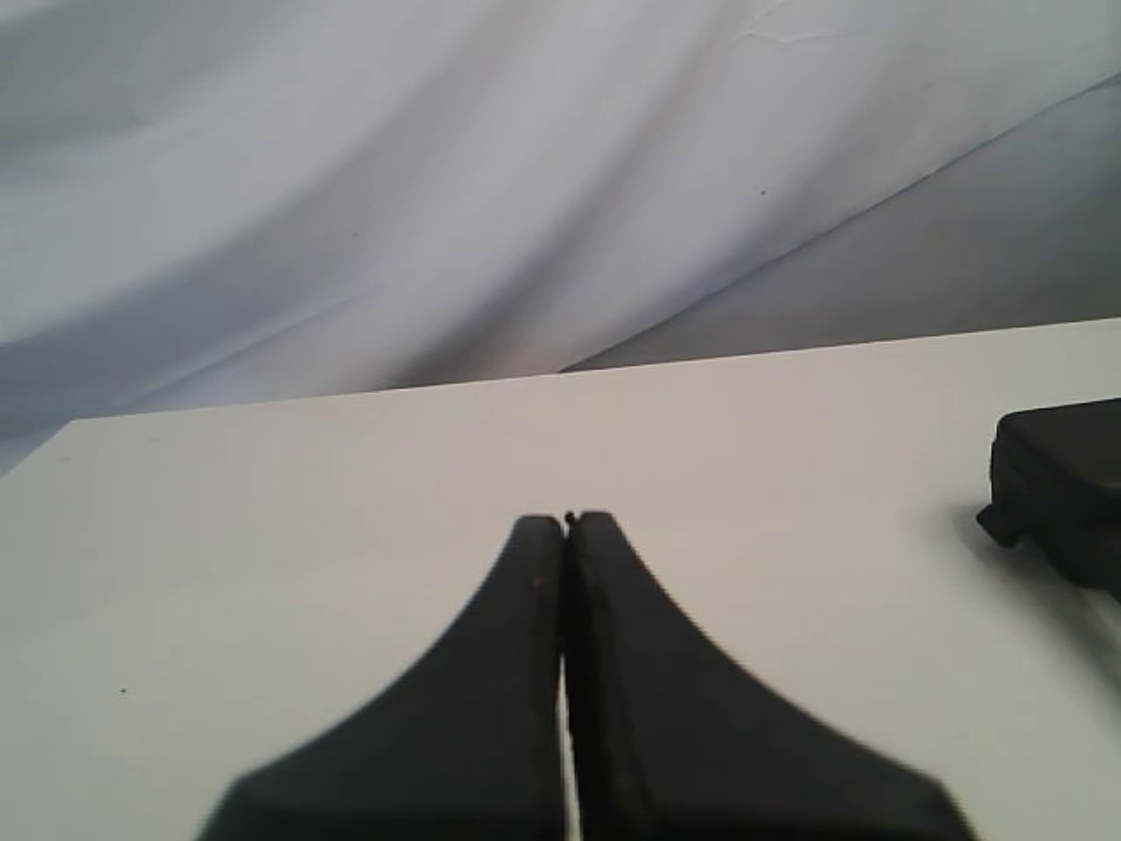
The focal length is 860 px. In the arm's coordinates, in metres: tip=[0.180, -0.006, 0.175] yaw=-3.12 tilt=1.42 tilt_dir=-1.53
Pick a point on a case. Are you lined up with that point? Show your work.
Case: pixel (1062, 491)
Going straight down, the gripper lands: below the image
Gap right in the image ≈ 0.212 m
Gap up in the image ≈ 0.237 m
Image right, in the arm's axes = (cos(yaw), sin(yaw)) = (cos(-3.12), sin(-3.12)) = (-1.000, -0.022)
Image up, in the arm's axes = (-sin(yaw), cos(yaw)) = (0.022, -1.000)
Move = gap right * image right + gap up * image up = 0.212 * (-1.000, -0.022) + 0.237 * (0.022, -1.000) = (-0.207, -0.242) m
Target = tip + move = (0.180, -0.006) + (-0.207, -0.242) = (-0.027, -0.248) m
Length of the move = sqrt((-0.207)^2 + (-0.242)^2) = 0.318 m
Lined up (within 0.02 m)? 0.318 >= 0.02, so no
